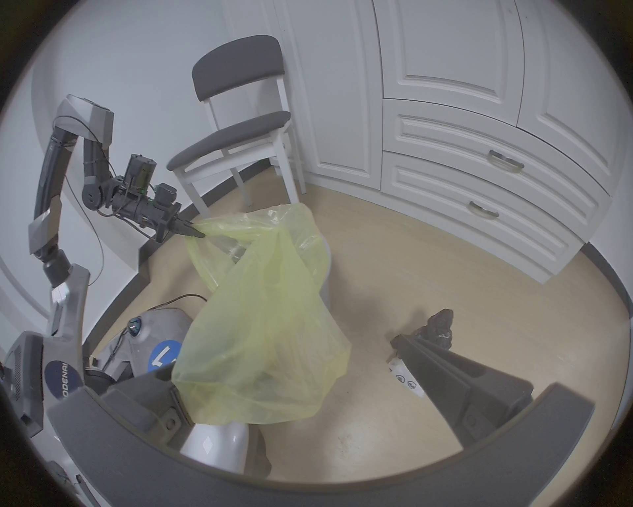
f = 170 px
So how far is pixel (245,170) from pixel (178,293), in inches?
The actual distance between pixel (245,170) and pixel (178,293) is close to 38.4in.
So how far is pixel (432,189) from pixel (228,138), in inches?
The actual distance between pixel (432,189) and pixel (228,138) is close to 25.9in.
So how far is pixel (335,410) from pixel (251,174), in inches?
The actual distance between pixel (335,410) and pixel (251,174) is close to 56.7in.
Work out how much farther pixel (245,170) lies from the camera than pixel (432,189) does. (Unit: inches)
How much farther pixel (245,170) is than pixel (432,189) from the camera: 25.6in.
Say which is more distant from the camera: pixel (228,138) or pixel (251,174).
When pixel (228,138) and pixel (251,174) are compared by camera distance, the farther is pixel (251,174).
